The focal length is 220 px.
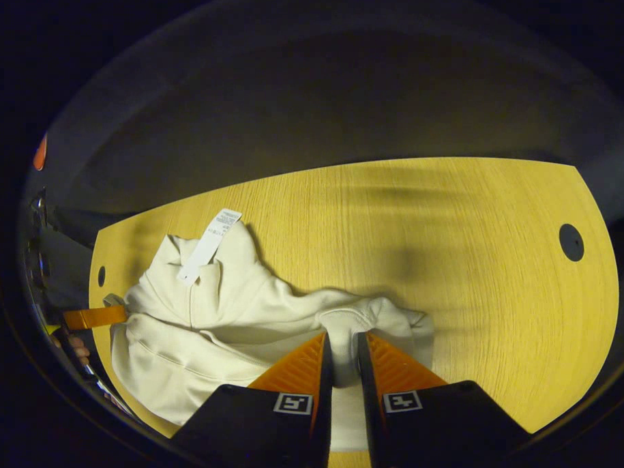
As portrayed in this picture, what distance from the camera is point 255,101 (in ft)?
0.544

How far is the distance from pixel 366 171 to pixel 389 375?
0.784 feet

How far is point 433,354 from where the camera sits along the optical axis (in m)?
0.143

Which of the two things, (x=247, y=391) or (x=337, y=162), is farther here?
(x=337, y=162)

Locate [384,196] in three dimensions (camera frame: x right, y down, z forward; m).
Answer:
(0.079, -0.048, 0.229)

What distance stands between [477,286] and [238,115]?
303 mm

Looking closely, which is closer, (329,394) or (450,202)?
(329,394)

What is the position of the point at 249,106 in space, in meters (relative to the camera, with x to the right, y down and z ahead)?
(-0.065, -0.138, 0.172)

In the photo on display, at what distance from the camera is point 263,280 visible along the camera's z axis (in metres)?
0.205

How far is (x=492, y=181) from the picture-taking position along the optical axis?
200mm

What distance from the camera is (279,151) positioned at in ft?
0.802

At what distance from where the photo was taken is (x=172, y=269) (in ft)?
0.811

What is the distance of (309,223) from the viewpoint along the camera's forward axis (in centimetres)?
23.7

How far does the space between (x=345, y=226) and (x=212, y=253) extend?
6.15 inches

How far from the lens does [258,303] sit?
0.197 meters

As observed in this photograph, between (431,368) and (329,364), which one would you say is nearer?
(329,364)

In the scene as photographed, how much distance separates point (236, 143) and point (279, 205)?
100 mm
